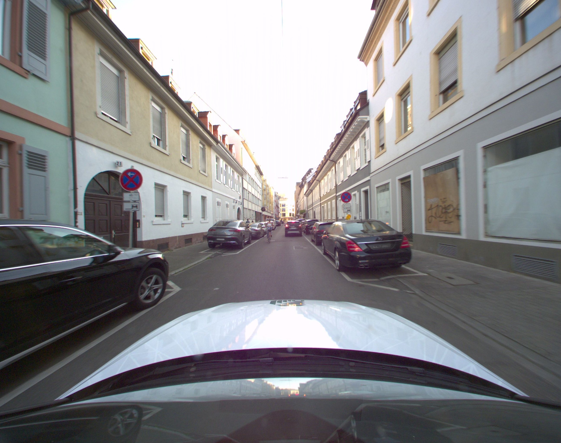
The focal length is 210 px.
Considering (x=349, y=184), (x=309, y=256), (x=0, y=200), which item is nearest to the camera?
(x=0, y=200)

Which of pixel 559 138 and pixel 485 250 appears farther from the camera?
pixel 485 250

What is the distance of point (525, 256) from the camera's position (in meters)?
4.73

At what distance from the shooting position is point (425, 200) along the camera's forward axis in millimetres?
8137

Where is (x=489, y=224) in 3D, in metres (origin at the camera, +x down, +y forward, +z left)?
(0.12, 5.65, -5.53)

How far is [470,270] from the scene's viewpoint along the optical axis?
538 centimetres

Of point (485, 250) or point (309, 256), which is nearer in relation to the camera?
point (485, 250)

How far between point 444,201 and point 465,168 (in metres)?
1.22

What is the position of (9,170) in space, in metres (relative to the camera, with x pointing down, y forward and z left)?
(-1.14, 4.83, 6.33)

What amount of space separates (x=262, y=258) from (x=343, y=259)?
4209mm

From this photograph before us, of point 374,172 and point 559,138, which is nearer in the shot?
point 559,138

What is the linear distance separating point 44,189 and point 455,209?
11.6 m

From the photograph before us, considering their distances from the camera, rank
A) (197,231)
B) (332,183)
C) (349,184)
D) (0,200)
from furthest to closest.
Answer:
(332,183), (349,184), (197,231), (0,200)

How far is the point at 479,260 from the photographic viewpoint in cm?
588

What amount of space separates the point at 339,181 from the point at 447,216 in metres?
15.4

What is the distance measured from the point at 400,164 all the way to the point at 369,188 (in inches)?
165

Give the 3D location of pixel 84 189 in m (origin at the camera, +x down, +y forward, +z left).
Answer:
(-0.93, 6.41, 6.09)

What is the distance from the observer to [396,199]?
10.3m

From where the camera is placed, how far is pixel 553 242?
13.9 feet

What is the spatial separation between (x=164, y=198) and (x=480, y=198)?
12654 mm

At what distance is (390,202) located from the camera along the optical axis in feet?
35.7

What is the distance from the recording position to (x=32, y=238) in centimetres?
229

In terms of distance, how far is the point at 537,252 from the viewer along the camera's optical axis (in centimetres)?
449
